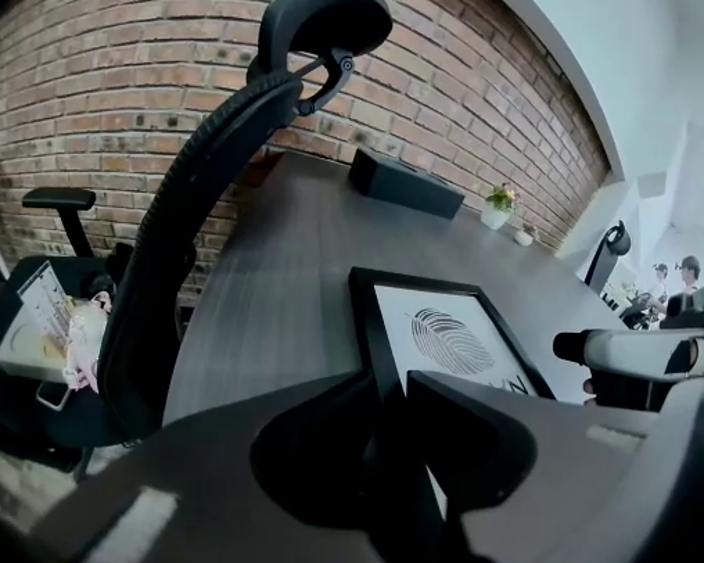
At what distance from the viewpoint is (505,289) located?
257mm

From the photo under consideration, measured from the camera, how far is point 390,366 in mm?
114

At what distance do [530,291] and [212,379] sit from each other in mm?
417

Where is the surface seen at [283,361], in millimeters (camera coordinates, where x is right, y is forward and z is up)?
(-37, 109, -42)

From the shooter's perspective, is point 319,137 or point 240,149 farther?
point 319,137

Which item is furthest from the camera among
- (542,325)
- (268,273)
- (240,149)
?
(542,325)

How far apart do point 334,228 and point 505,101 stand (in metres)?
0.75

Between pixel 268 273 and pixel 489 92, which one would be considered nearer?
pixel 268 273

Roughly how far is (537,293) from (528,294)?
44 mm

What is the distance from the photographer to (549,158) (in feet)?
1.89

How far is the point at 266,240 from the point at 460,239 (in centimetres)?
33.7

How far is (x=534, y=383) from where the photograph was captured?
0.12 m

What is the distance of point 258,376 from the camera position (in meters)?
0.10

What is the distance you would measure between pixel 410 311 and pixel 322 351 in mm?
75

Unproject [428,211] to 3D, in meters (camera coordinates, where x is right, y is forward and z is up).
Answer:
(0.167, 0.424, 0.156)

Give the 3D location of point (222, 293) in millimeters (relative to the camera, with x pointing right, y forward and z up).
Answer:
(-84, 129, -8)

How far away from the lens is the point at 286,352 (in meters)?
0.11

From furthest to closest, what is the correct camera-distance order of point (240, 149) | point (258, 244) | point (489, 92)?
1. point (489, 92)
2. point (258, 244)
3. point (240, 149)

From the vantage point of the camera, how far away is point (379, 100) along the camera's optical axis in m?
0.43

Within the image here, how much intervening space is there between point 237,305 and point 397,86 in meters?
0.62

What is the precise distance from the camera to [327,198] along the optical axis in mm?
305

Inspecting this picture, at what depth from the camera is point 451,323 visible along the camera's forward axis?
15.8 centimetres

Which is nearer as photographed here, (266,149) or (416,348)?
(416,348)
